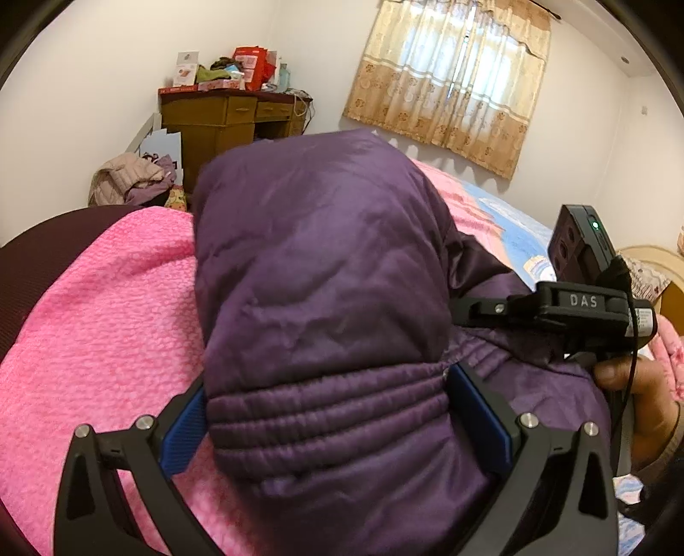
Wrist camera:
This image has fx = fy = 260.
[request] What's the camera's distance to the spot at (x=524, y=421)?
(a) 0.12 m
(b) 0.25 m
(c) 0.51 m
(d) 0.06 m
[reply] (d) 0.06 m
[request] What's the camera's distance to the spot at (x=467, y=127)?
(a) 2.79 m
(b) 0.75 m
(c) 0.39 m
(d) 1.44 m
[reply] (d) 1.44 m
[request] What's the camera's distance to the spot at (x=437, y=97)?
(a) 1.39 m
(b) 0.64 m
(c) 6.55 m
(d) 3.01 m
[reply] (a) 1.39 m
[request] What's the camera's distance to the spot at (x=481, y=220)?
(a) 1.19 m
(b) 0.65 m
(c) 2.17 m
(d) 3.96 m
[reply] (b) 0.65 m
[request] What's the camera's distance to the spot at (x=502, y=208)?
(a) 0.64 m
(b) 0.99 m
(c) 1.53 m
[reply] (b) 0.99 m
[request] What's the camera's distance to the spot at (x=427, y=136)?
(a) 1.07 m
(b) 1.58 m
[reply] (b) 1.58 m
[request] How far away from the viewer does the spot at (x=417, y=77) sit?
(a) 6.34 m
(b) 1.33 m
(c) 13.84 m
(d) 2.91 m
[reply] (b) 1.33 m
[request] I'm wondering how far the spot at (x=417, y=77) is from the spot at (x=481, y=220).
(a) 1.51 m
(b) 2.33 m
(c) 3.60 m
[reply] (a) 1.51 m
